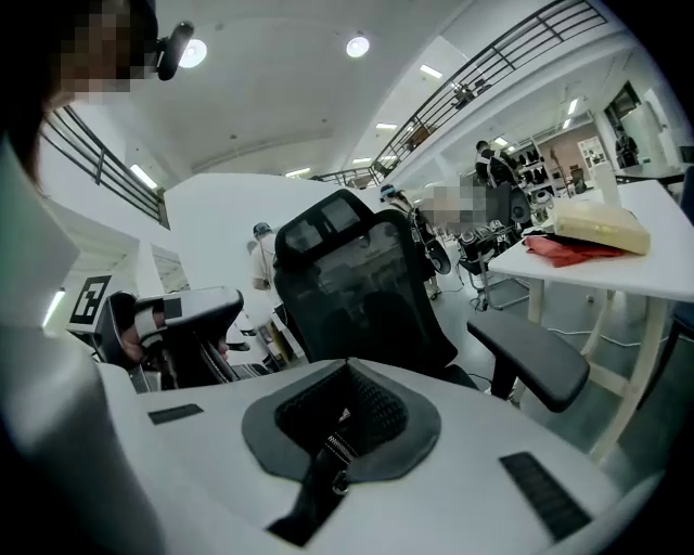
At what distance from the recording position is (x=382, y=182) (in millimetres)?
4633

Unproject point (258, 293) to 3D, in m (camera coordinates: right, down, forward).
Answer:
(-1.331, 0.221, 2.267)

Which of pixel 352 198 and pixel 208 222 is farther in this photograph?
pixel 208 222

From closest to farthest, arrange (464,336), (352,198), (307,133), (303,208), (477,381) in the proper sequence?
(352,198), (477,381), (464,336), (303,208), (307,133)

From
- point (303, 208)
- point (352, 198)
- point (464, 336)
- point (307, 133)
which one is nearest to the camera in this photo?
point (352, 198)

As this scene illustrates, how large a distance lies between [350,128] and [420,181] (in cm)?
277.6

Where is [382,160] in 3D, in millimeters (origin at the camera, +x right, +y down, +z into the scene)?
(1091, -3737, 4500)

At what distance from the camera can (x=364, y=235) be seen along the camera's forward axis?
0.506m

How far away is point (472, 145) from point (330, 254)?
4.223m

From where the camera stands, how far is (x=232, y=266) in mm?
2140

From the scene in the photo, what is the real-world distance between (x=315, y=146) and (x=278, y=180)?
3.379 meters

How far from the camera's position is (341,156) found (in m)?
5.175

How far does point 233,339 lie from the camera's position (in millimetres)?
1321

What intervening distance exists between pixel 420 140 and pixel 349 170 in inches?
91.10

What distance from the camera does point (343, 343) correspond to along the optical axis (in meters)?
0.515

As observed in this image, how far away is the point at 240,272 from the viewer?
2.179m

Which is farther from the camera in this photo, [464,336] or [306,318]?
[464,336]

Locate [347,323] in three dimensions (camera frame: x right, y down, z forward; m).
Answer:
(-0.001, 0.145, 0.514)

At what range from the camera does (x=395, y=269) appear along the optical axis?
1.584 ft

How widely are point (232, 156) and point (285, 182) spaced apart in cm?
295.8

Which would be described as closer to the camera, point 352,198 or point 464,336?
point 352,198

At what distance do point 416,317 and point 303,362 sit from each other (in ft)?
6.340

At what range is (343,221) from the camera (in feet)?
1.646
